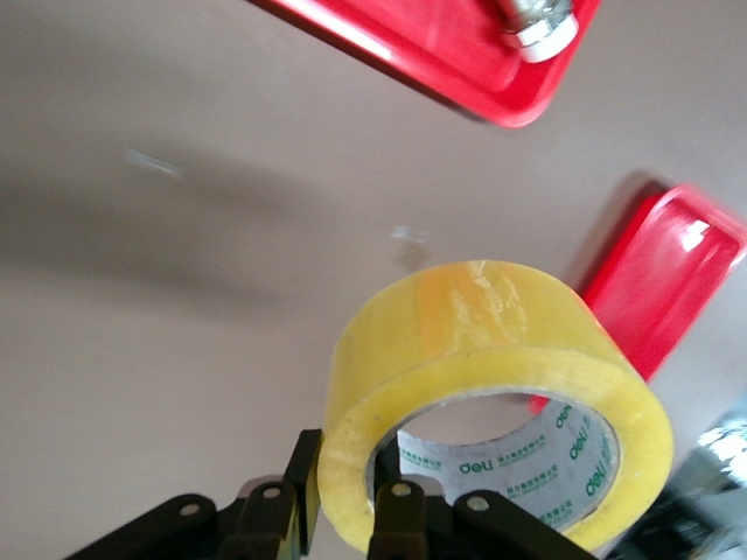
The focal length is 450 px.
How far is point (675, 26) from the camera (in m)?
0.422
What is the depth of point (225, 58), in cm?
27.9
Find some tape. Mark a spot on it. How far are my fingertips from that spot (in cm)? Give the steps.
Where the fingertips would meet: at (348, 456), depth ≈ 16.4 cm
Tape: at (458, 331), depth ≈ 12.5 cm
Forward = object depth - fingertip depth = 12.5 - 16.4 = -3.9 cm
Right of the fingertips ≈ 3.3 cm
Down from the fingertips ≈ -4.9 cm
Total distance = √(forward² + right² + down²) = √((-3.9)² + 3.3² + (-4.9)²) = 7.1 cm
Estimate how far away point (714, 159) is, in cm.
55.0
